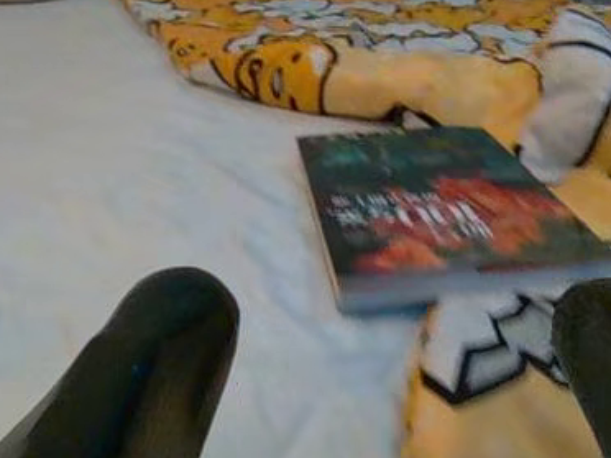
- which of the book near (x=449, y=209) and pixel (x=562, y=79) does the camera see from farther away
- It would be pixel (x=562, y=79).
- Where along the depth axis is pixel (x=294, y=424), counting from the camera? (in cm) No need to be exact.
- Roughly 26 cm from the viewpoint.
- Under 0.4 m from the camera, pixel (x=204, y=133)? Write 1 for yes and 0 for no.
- 0
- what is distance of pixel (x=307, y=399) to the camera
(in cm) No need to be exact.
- That's 27 cm.
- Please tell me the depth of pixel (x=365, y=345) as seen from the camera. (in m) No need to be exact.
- Around 0.29 m.
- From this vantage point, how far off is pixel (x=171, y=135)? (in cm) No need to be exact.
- It's about 52 cm away.
